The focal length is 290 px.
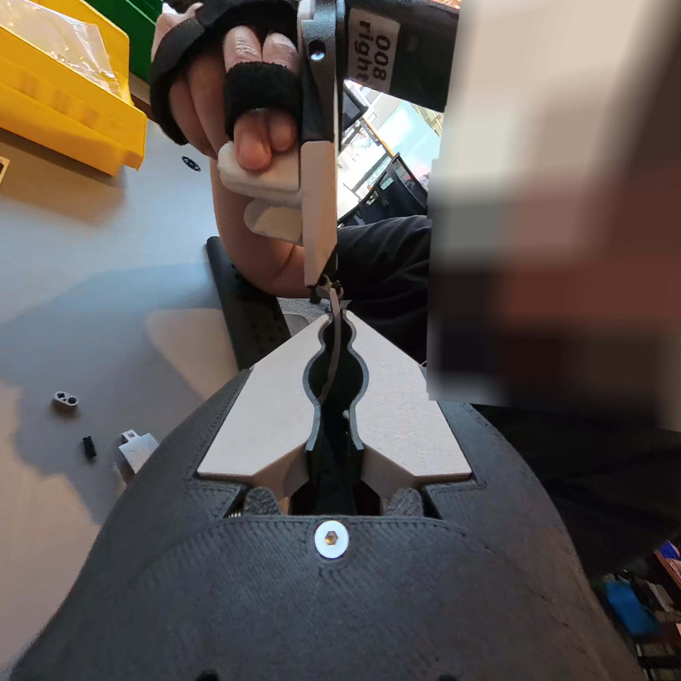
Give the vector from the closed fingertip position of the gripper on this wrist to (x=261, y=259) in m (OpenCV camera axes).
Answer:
(-0.102, -0.092, 0.221)

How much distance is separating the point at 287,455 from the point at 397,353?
5.3cm

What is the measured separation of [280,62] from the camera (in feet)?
0.44

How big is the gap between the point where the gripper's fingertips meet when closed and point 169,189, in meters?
0.47

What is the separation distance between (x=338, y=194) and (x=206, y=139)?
4497 millimetres

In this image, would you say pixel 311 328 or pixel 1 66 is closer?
pixel 311 328

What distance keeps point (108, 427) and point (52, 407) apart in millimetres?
39

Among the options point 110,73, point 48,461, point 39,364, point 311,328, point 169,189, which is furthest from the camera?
point 169,189

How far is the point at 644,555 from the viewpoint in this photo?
0.24 metres

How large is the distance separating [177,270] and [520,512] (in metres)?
0.43

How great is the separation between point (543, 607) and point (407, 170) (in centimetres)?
191.5

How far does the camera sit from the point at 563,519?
253mm

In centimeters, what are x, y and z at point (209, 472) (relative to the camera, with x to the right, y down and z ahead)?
(-3.0, 3.0, 6.5)

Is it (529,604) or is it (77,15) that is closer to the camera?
(529,604)

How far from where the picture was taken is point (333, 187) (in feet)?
0.44

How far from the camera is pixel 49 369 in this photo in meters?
0.23

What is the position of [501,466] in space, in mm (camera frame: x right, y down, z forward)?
(37, 29, 66)

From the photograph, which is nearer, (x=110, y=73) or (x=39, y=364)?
(x=39, y=364)

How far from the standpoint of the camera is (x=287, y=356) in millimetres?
102

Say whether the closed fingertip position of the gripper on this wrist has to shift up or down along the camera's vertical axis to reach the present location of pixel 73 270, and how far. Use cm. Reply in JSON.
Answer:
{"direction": "up", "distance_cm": 5.5}

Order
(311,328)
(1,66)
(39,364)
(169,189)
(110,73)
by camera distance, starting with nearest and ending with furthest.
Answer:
1. (311,328)
2. (39,364)
3. (1,66)
4. (110,73)
5. (169,189)

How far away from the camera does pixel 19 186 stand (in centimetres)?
28.9

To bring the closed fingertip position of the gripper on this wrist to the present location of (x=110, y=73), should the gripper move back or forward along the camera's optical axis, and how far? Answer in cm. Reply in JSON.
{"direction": "forward", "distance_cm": 21.4}

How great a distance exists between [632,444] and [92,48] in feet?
2.38

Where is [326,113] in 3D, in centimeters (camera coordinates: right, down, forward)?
(-0.6, -10.1, 12.7)

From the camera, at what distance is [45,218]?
0.29 m

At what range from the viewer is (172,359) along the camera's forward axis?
307mm
